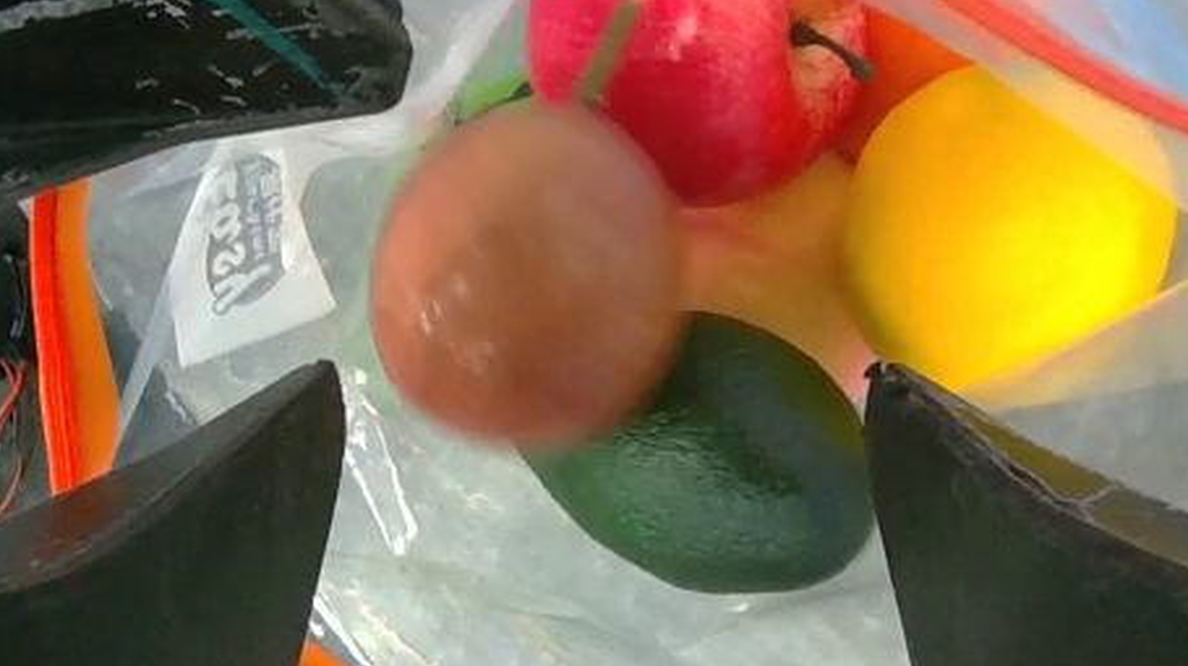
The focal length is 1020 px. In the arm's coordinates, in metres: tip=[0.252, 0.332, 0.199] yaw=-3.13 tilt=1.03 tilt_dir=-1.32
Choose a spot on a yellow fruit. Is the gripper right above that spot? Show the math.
Yellow fruit: pixel (1006, 233)
Going straight down, the gripper lands at: (708, 372)
Error right in the image ≈ 0.055 m
Error up in the image ≈ 0.025 m
Image right, in the arm's axes = (cos(yaw), sin(yaw)) = (cos(-3.13), sin(-3.13)) = (-1.000, -0.012)
Image up, in the arm's axes = (-sin(yaw), cos(yaw)) = (0.012, -1.000)
Move = error right · image right + error up · image up = 0.055 · (-1.000, -0.012) + 0.025 · (0.012, -1.000) = (-0.055, -0.026) m
Goal = tip + move = (0.252, 0.332) + (-0.055, -0.026) = (0.197, 0.306) m
Distance to move = √((-0.055)² + (-0.026)²) = 0.061 m
Lined up (within 0.02 m)? 0.061 ≥ 0.02, so no
